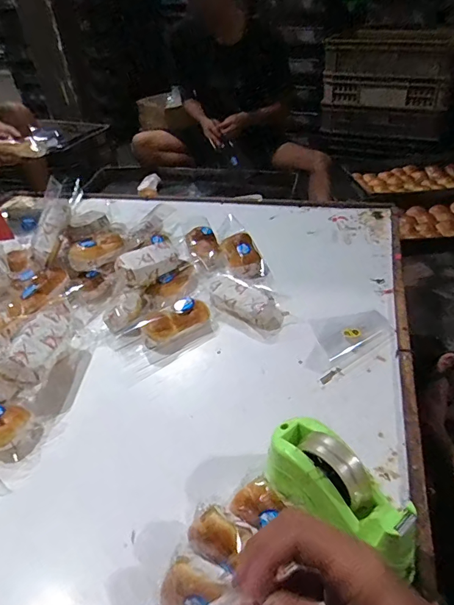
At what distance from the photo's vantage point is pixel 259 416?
665mm

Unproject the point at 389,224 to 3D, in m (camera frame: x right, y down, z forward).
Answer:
(0.425, -0.205, 1.107)

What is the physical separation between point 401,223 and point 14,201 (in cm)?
135.5

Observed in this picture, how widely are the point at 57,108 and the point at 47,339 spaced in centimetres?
213.4

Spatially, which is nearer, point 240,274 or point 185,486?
point 185,486

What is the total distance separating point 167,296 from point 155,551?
0.478 meters

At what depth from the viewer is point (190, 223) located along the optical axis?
1.160 metres

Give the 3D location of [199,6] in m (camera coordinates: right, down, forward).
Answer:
(-0.101, -1.125, 1.657)

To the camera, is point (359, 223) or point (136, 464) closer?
point (136, 464)

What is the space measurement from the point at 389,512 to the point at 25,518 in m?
0.458

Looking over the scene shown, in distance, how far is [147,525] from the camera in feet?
1.795

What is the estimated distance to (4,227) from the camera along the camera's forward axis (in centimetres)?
117.8

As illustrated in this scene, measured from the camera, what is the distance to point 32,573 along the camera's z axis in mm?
516

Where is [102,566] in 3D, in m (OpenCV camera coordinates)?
(-0.144, 0.309, 0.510)

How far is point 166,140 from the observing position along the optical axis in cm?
176.0

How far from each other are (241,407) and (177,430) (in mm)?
106

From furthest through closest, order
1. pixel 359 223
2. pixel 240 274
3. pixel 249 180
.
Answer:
pixel 249 180 > pixel 359 223 > pixel 240 274

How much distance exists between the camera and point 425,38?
1710 mm

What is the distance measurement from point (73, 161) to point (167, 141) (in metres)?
0.611

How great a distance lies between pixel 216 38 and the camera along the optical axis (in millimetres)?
1693

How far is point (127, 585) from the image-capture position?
19.23 inches

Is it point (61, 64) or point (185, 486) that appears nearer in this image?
point (185, 486)

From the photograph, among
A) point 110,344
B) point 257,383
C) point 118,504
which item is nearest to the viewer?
point 118,504
